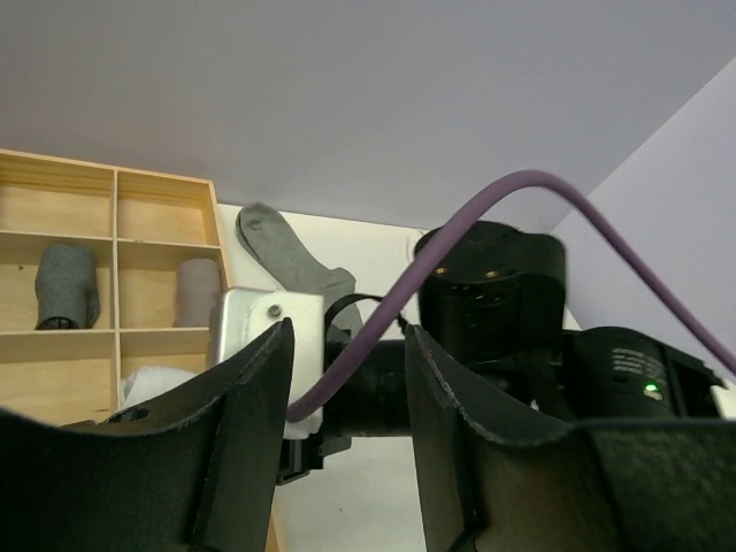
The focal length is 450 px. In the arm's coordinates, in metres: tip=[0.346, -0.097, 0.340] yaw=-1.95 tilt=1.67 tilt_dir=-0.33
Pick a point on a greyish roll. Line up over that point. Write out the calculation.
Greyish roll: at (67, 296)
Where the gripper would land: (348, 332)
Gap right in the image: about -0.157 m
Gap up in the image: about 0.174 m
Image right, in the arm's axes = (cos(yaw), sin(yaw)) = (cos(-1.95), sin(-1.95)) = (-0.370, -0.929)
Image up, in the arm's axes = (-sin(yaw), cos(yaw)) = (0.929, -0.370)
Move = gap right * image right + gap up * image up = -0.157 * (-0.370, -0.929) + 0.174 * (0.929, -0.370) = (0.220, 0.081) m
Target = tip + move = (0.346, -0.097) + (0.220, 0.081) = (0.566, -0.016) m
Length of the move = sqrt(0.220^2 + 0.081^2) = 0.234 m
Lined up before moving (within 0.02 m)? 0.234 >= 0.02, so no
